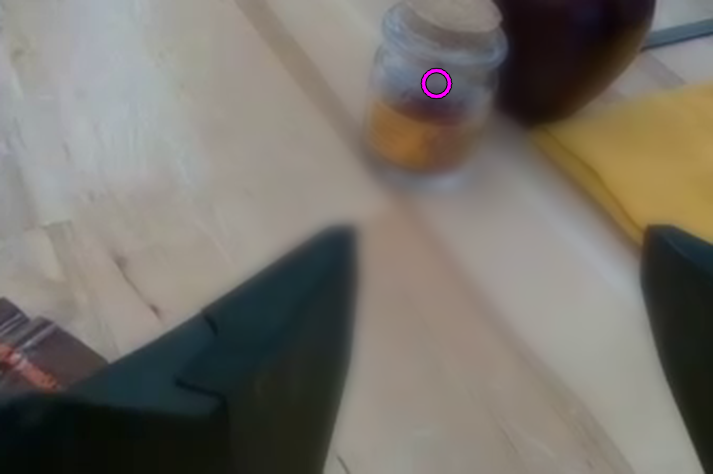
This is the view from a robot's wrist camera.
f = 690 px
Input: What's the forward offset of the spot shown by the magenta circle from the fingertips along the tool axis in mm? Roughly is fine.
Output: 102 millimetres.
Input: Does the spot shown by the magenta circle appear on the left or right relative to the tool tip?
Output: Left.
